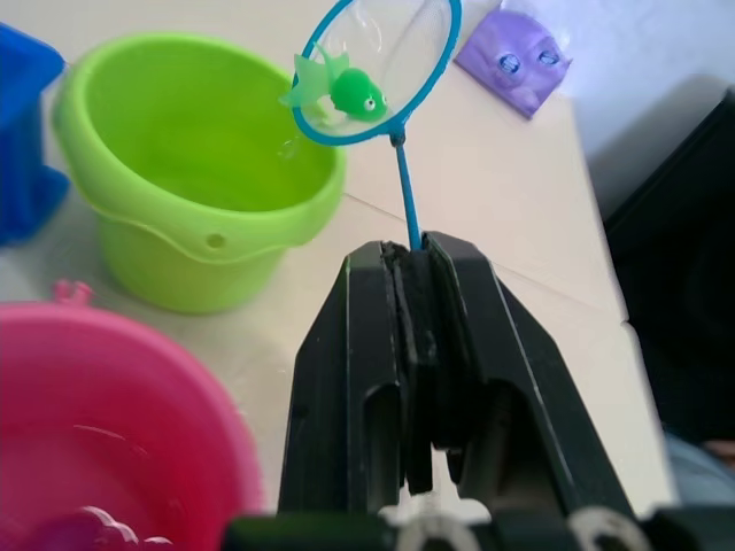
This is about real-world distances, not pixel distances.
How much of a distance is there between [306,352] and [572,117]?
834mm

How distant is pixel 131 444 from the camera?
16.7 centimetres

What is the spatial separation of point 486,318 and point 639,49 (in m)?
0.808

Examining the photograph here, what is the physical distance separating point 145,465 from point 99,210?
9.6 centimetres

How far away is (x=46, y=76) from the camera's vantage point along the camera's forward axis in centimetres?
18.4

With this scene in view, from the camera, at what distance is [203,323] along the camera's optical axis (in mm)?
227

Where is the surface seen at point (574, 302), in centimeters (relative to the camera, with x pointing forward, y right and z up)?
(40.6, 18.8, -2.8)

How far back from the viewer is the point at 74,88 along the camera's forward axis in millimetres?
160

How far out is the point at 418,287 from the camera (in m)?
0.072

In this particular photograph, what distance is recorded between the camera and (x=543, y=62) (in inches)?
23.02

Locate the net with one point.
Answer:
(379, 71)

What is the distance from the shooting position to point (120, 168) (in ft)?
0.508

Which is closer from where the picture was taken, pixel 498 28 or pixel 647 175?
pixel 498 28

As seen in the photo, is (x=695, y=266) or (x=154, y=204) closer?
(x=154, y=204)

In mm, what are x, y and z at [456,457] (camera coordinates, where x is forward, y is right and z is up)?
(68, 14, -28)

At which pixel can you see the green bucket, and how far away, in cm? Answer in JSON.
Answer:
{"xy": [196, 172], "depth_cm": 24.6}

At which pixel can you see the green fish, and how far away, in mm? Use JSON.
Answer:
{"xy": [346, 91], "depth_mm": 169}

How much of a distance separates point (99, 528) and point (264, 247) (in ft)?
0.387

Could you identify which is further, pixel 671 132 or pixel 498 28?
pixel 671 132

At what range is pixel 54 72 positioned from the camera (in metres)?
0.186
